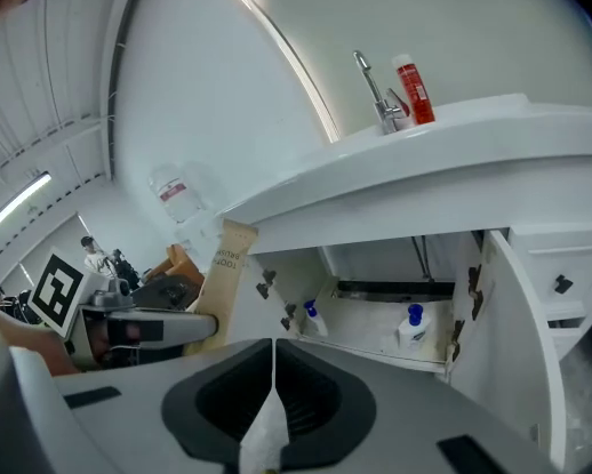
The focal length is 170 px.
Input: Depth of point (217, 286) from the viewer? Report lengths in centimeters. A rough figure will do.
Output: 17
Input: In the actual world, point (396, 311) is how far from point (199, 167)? Report lengths in centimeters. A rough figure will do.
Output: 138
Input: I'd like to know the distance between point (422, 143) and point (217, 286). Report lengths in centimeters. A rough figure will do.
Output: 28
Input: If you measured straight from point (319, 337) to point (189, 223) with a ruler, what would you get? Report lengths in centimeters. A rough figure will do.
Output: 109
